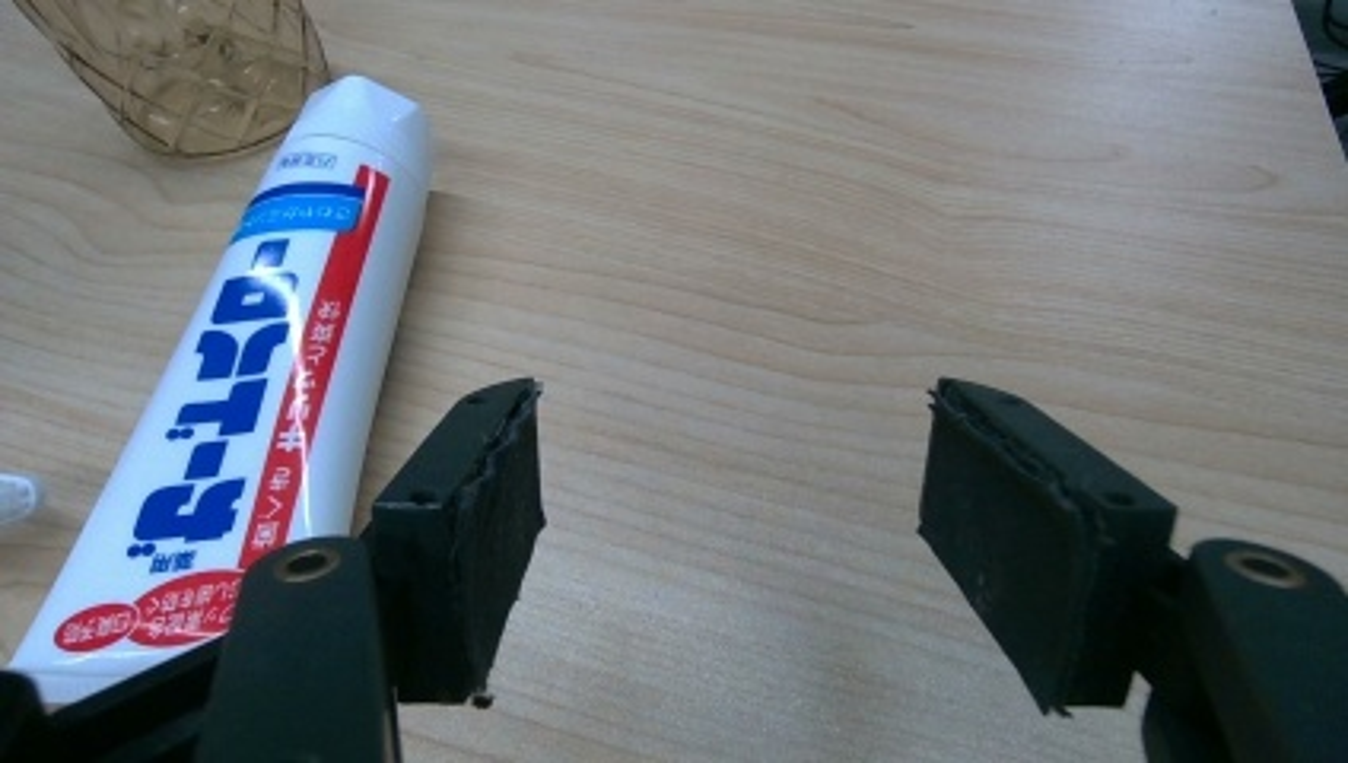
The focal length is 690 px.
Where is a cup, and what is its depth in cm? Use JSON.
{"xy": [205, 71], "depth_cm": 21.4}
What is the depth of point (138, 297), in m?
0.196
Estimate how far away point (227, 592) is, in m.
0.128
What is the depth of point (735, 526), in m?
0.150
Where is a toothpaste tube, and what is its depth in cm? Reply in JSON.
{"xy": [236, 472], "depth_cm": 13.8}
